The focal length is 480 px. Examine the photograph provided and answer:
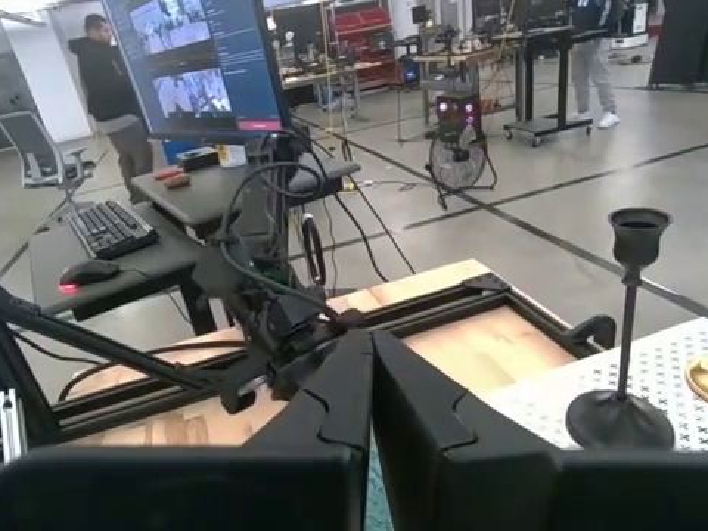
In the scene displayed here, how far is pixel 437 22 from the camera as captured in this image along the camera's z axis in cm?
488.4

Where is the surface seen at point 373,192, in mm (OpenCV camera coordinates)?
(155, -600, 3974)

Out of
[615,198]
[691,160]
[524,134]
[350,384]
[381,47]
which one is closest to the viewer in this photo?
[350,384]

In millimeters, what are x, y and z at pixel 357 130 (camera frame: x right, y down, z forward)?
(31, -1527, 5453)

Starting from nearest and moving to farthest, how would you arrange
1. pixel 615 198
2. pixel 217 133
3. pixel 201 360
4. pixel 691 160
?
pixel 201 360 < pixel 217 133 < pixel 615 198 < pixel 691 160

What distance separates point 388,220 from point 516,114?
7.500ft

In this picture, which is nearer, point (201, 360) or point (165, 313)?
point (201, 360)

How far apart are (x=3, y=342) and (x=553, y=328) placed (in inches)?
29.51

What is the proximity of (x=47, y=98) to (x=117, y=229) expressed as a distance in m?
4.392

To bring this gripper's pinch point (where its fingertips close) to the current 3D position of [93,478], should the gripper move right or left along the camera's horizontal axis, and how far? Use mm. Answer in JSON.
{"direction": "left", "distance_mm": 23}

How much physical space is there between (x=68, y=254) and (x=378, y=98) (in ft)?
16.470

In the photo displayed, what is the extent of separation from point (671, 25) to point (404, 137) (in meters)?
2.782

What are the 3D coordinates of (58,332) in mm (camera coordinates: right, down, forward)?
(-388, 88, 603)

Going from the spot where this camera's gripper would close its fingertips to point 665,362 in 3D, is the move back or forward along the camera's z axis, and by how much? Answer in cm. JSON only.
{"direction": "forward", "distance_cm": 31.5}

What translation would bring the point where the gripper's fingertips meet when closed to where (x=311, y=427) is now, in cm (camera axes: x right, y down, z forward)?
(-1.0, 0.3, -4.6)

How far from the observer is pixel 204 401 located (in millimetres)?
691

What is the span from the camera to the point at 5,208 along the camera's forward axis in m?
4.260

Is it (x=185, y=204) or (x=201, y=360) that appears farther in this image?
(x=185, y=204)

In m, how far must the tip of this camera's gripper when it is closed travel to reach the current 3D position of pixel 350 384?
0.032

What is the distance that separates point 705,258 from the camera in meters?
2.452

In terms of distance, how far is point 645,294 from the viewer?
2262mm

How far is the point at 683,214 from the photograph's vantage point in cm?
291.3

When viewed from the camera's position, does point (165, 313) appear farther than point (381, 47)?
No

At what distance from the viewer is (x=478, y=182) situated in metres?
3.819

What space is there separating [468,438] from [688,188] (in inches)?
151.22

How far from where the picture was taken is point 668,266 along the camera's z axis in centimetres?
244.2

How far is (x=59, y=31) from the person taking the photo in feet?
14.354
